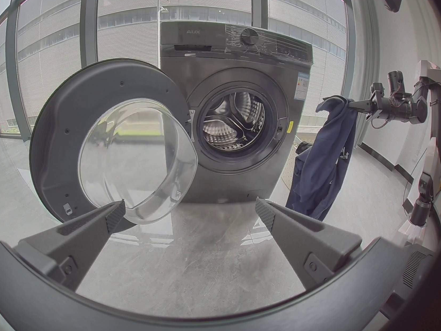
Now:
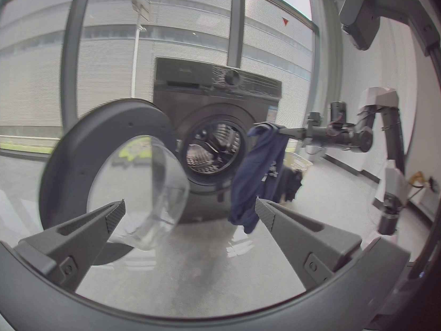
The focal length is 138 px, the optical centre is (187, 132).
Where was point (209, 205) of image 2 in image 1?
[230, 186]
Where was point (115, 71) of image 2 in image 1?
[135, 52]
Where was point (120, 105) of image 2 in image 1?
[109, 64]
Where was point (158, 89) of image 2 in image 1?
[165, 55]
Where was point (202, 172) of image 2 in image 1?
[222, 148]
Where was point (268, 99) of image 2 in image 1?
[296, 64]
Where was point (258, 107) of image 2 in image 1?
[285, 73]
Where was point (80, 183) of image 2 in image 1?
[65, 142]
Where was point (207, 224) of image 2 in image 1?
[227, 207]
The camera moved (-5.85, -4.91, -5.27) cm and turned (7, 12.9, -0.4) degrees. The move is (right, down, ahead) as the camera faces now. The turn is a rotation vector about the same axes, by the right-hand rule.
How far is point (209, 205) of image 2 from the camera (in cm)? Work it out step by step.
Match in image 1: (230, 186)
Lens distortion: too large to triangulate
Depth: about 68.9 cm
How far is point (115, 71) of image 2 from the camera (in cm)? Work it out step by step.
Match in image 1: (135, 52)
Lens distortion: too large to triangulate
Depth: about 107.1 cm
